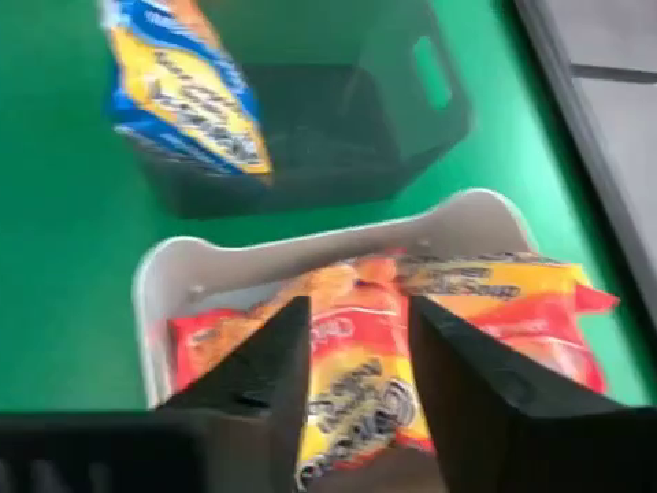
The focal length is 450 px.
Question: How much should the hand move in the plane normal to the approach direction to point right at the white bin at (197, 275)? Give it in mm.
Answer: Left: 78 mm; down: 41 mm.

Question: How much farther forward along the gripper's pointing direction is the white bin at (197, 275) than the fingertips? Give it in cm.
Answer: 11.6 cm.

